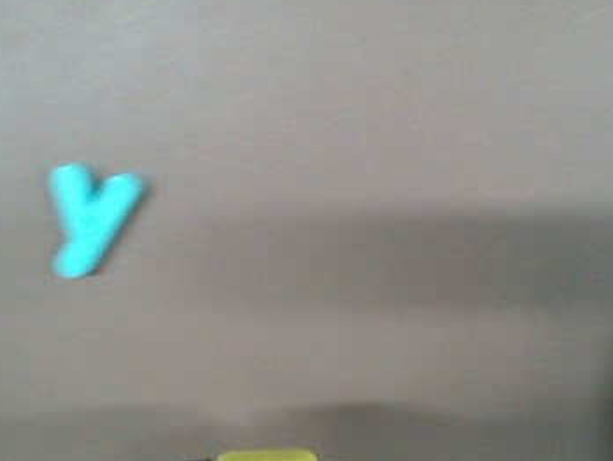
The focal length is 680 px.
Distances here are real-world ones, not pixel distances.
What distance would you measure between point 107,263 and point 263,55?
78mm

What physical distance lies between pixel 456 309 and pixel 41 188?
0.131m

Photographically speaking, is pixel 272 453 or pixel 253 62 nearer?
pixel 272 453

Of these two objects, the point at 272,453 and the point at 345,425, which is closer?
the point at 272,453

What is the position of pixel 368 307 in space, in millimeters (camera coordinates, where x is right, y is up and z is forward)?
(19, -24, 209)

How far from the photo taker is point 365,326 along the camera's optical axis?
0.688ft

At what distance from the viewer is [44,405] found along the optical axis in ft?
0.701

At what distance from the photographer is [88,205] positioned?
0.647 ft

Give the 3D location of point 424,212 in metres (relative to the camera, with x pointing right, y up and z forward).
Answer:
(0.036, 0.005, 0.205)

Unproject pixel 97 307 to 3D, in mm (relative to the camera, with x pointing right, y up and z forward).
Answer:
(-65, -24, 209)

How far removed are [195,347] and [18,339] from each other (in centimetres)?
5.5

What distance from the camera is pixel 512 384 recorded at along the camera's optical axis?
0.696 feet

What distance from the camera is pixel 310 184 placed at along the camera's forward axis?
0.204 meters

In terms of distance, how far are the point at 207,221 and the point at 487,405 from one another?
106mm

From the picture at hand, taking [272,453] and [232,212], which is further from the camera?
[232,212]

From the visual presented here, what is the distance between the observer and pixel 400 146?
202 millimetres

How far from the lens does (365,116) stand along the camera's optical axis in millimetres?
201

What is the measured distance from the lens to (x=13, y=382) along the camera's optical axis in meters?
0.213

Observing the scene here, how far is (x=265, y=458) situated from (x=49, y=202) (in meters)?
0.104

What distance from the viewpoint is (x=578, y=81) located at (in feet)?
0.653

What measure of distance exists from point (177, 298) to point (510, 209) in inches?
4.13
